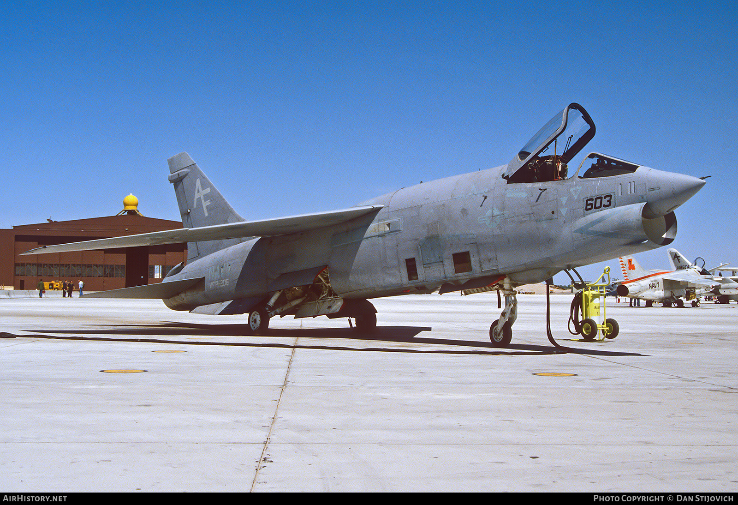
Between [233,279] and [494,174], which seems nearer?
[494,174]

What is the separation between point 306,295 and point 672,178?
8.84 metres

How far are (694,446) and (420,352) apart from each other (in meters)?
6.94

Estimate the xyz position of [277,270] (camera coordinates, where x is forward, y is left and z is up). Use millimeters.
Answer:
(14938, 2416, -481)

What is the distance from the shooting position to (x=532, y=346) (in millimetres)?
12398

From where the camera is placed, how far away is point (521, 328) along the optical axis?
18.9 m

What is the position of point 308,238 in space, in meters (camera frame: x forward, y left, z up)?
(14.49, 1.55, 0.35)

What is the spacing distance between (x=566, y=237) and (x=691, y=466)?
23.8 ft

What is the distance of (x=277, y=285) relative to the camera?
48.3 feet

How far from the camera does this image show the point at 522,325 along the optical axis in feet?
67.3

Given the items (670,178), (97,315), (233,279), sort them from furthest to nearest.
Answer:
1. (97,315)
2. (233,279)
3. (670,178)

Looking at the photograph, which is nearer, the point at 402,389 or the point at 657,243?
the point at 402,389

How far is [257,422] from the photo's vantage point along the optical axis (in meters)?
4.85

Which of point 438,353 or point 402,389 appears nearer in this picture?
point 402,389

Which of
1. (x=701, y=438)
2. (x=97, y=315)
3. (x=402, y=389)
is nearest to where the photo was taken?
(x=701, y=438)

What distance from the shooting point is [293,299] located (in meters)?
14.8

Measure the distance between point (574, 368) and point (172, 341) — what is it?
8935mm

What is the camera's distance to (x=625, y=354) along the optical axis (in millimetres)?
11141

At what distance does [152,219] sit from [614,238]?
63834 mm

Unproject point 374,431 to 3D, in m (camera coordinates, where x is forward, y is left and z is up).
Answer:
(4.56, -0.04, -1.44)

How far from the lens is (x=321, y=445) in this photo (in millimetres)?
4105

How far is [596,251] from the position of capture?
10.3 m

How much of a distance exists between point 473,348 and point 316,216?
4.63 m
